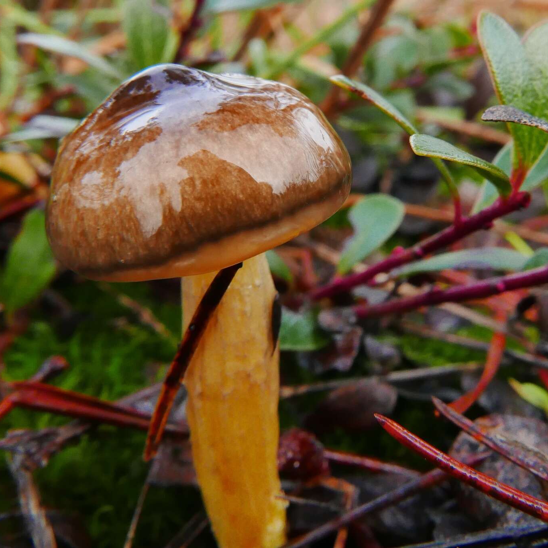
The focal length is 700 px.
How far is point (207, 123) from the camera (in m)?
0.070
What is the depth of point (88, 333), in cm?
12.4
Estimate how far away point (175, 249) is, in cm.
6.7
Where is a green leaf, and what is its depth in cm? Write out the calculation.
Location: (528, 76)
Edges: (499, 16), (540, 154)
Size in pixels = √((540 − 499)² + (154 − 16)²) = 144 px
Real size ≈ 1.7 cm
Depth = focal length × real size / size in pixels = 700 × 1.7 / 144 = 8.3 cm
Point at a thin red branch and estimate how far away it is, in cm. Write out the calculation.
Location: (426, 245)
Edges: (313, 299), (528, 197)
Size in pixels = √((528 − 313)² + (299 − 197)²) = 238 px
Real size ≈ 3.2 cm
Depth = focal length × real size / size in pixels = 700 × 3.2 / 238 = 9.4 cm
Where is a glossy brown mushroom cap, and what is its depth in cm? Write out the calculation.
Location: (192, 176)
Edges: (47, 210), (340, 141)
Size in pixels = √((340 − 47)² + (210 − 141)²) = 301 px
Real size ≈ 3.0 cm
Depth = focal length × real size / size in pixels = 700 × 3.0 / 301 = 7.0 cm
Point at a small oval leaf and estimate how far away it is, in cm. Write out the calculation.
Location: (467, 260)
Edges: (390, 274), (528, 257)
Size in pixels = √((528 − 390)² + (274 − 257)²) = 139 px
Real size ≈ 1.9 cm
Depth = focal length × real size / size in pixels = 700 × 1.9 / 139 = 9.6 cm
